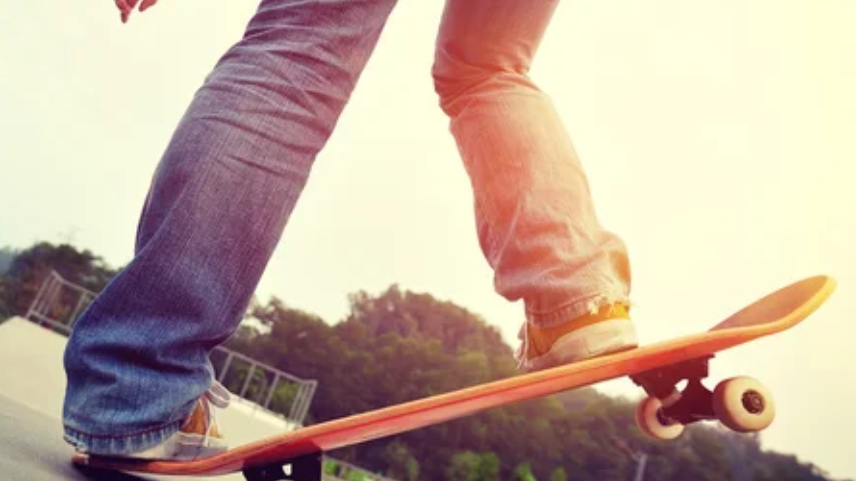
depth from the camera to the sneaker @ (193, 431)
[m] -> 0.695m
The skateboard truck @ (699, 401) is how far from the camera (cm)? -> 72.0cm
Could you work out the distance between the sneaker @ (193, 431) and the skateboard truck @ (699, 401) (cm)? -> 49.8cm
